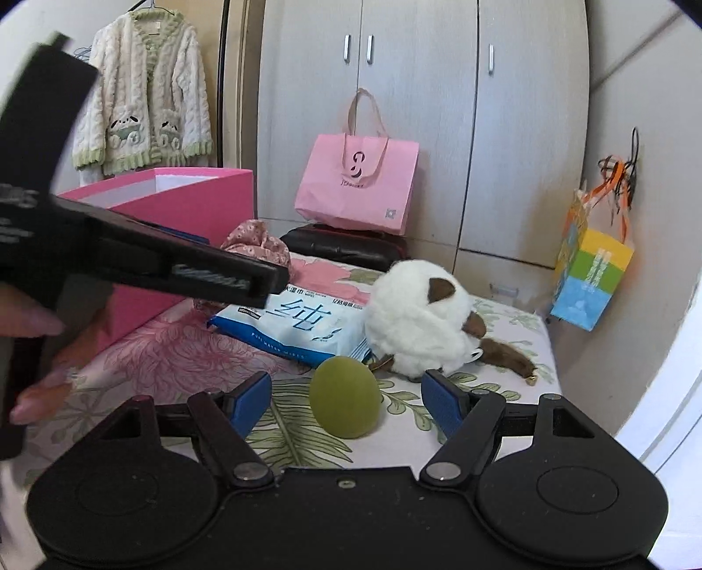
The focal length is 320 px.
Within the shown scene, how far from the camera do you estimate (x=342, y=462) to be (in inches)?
6.22

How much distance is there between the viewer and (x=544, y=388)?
0.699 ft

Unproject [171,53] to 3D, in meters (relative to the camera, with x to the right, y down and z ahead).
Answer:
(-0.646, -0.928, 0.810)

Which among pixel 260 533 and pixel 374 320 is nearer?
pixel 260 533

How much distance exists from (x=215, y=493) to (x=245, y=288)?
0.11 meters

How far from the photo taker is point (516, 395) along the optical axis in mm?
207

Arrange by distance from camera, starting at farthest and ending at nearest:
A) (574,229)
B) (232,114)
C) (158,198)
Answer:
1. (232,114)
2. (574,229)
3. (158,198)

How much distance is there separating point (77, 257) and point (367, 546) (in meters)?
0.12

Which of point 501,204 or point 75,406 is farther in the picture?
point 501,204

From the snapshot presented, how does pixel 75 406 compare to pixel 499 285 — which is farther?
pixel 499 285

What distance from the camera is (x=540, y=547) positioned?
0.03 m

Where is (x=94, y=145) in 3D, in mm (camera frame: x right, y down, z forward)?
(-797, -503, 716)

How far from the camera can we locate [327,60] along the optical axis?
31.53 inches

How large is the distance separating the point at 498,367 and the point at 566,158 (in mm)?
842

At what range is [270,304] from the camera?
26.0cm

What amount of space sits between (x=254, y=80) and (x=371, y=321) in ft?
4.06

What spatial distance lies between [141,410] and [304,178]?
2.964 feet

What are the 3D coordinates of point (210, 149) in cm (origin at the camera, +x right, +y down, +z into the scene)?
(-51.8, -59.4, 107.9)

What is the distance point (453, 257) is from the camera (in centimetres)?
97.2

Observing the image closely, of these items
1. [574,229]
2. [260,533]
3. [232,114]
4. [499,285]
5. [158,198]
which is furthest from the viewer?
[232,114]

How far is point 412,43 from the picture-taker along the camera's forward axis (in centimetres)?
70.5

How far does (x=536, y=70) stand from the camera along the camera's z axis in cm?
62.1

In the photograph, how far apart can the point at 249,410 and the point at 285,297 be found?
0.17 m
